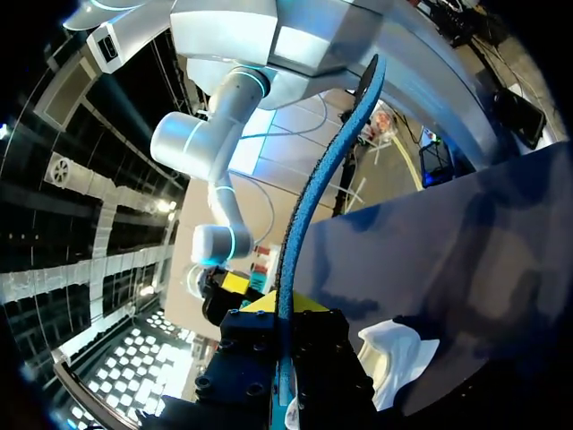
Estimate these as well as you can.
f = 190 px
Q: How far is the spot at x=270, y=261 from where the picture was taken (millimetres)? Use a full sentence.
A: The depth of the spot at x=270, y=261 is 1858mm.
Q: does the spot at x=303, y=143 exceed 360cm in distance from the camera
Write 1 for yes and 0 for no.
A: 0
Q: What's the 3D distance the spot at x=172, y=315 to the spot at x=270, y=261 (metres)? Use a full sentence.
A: The real-world distance between the spot at x=172, y=315 and the spot at x=270, y=261 is approximately 1.835m.
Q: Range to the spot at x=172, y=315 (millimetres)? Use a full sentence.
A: The depth of the spot at x=172, y=315 is 2155mm.
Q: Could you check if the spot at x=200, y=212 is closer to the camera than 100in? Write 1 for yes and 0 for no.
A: 1
